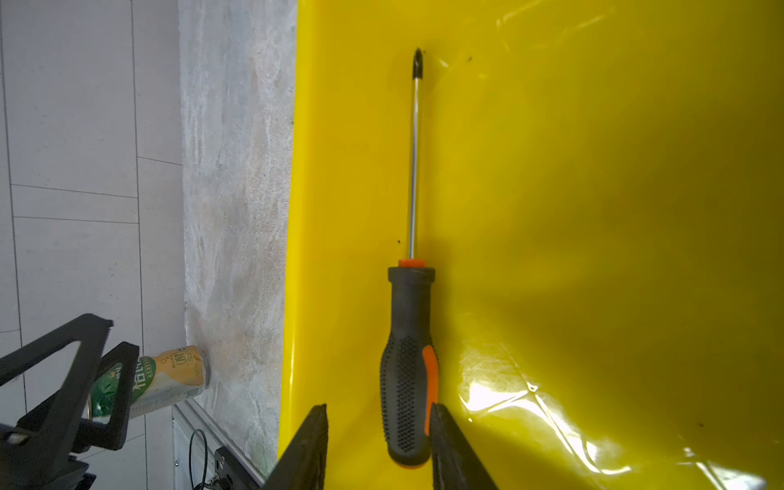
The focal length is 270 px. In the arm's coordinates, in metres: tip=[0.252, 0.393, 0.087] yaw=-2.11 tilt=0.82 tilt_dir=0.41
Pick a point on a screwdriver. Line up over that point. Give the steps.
Screwdriver: at (410, 339)
Where the gripper would land: (443, 370)
Gap right in the image ~ -0.010 m
Gap up in the image ~ 0.014 m
Image right, in the arm's axes = (cos(yaw), sin(yaw)) = (cos(-2.11), sin(-2.11)) = (-0.513, -0.858)
Image up, in the arm's axes = (-sin(yaw), cos(yaw)) = (0.858, -0.513)
Move = gap right * image right + gap up * image up = -0.010 * (-0.513, -0.858) + 0.014 * (0.858, -0.513) = (0.017, 0.001) m
New position = tip + move = (0.252, 0.393) + (0.017, 0.001) = (0.269, 0.394) m
Distance to move = sqrt(0.017**2 + 0.001**2) = 0.017 m
Already lined up (within 0.02 m)? 0.017 < 0.02, so yes
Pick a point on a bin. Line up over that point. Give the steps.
Bin: at (594, 191)
Where the gripper would land: (443, 370)
Gap right in the image ~ 0.053 m
Gap up in the image ~ 0.073 m
Image right, in the arm's axes = (cos(yaw), sin(yaw)) = (cos(-2.11), sin(-2.11)) = (-0.513, -0.858)
Image up, in the arm's axes = (-sin(yaw), cos(yaw)) = (0.858, -0.513)
Move = gap right * image right + gap up * image up = 0.053 * (-0.513, -0.858) + 0.073 * (0.858, -0.513) = (0.035, -0.083) m
New position = tip + move = (0.252, 0.393) + (0.035, -0.083) = (0.287, 0.310) m
Distance to move = sqrt(0.035**2 + (-0.083)**2) = 0.090 m
Already lined up (within 0.02 m)? 0.090 >= 0.02, so no
